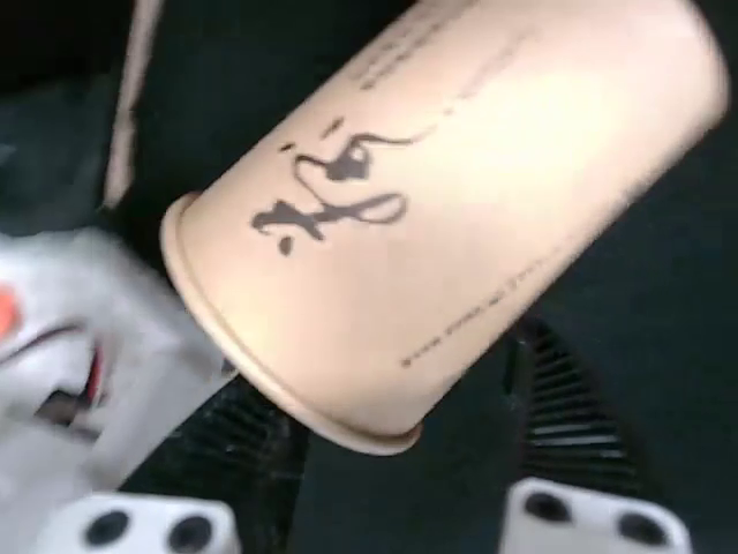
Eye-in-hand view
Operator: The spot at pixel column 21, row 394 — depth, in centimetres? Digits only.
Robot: 16.6
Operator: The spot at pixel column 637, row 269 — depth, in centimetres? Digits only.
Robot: 16.6
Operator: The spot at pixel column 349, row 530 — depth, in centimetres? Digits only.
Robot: 21.1
